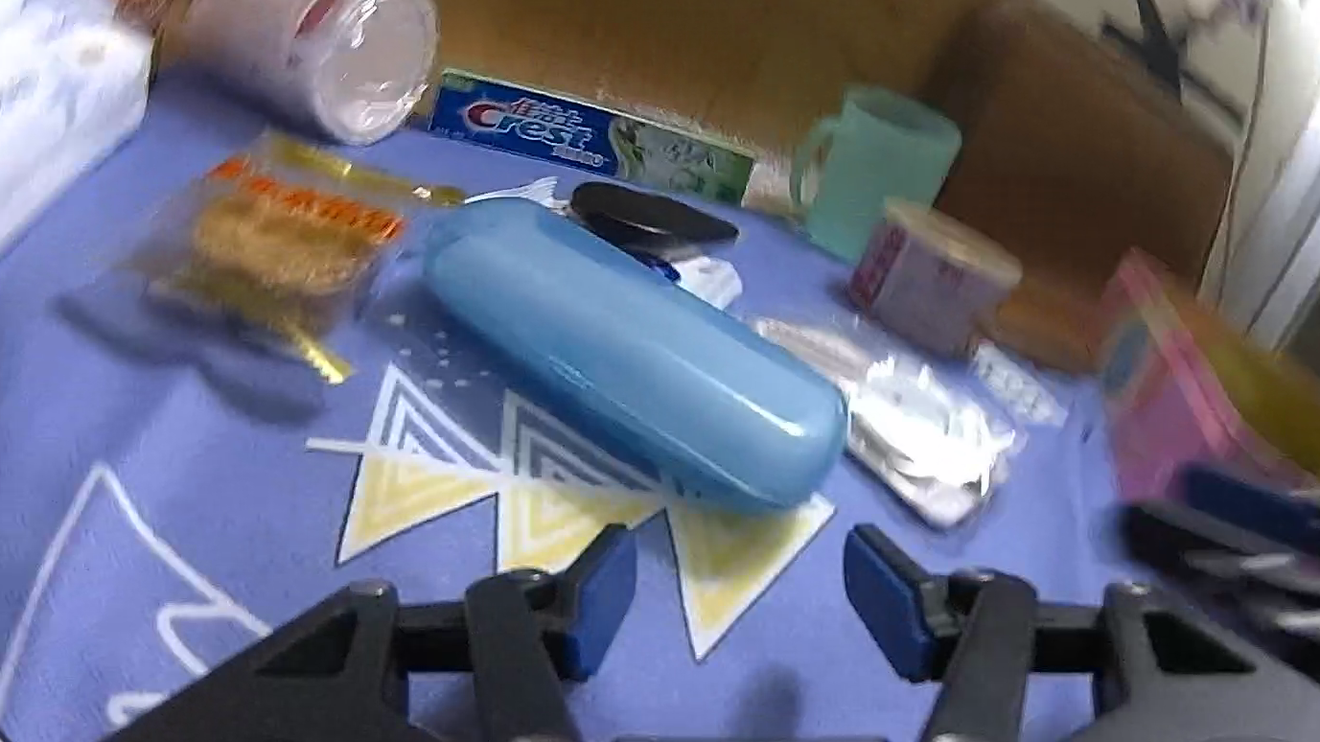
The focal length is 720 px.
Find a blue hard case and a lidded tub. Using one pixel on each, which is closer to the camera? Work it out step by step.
Blue hard case: at (629, 350), depth ≈ 19.0 cm
Lidded tub: at (936, 283), depth ≈ 34.4 cm
Compare the depths: 19.0 < 34.4
Closer to the camera: blue hard case
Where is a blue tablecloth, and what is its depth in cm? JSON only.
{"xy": [207, 484], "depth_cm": 12.6}
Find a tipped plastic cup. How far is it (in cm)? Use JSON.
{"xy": [332, 53], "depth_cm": 25.9}
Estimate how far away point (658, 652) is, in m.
0.149
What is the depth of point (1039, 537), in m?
0.243
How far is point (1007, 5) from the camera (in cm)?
46.4
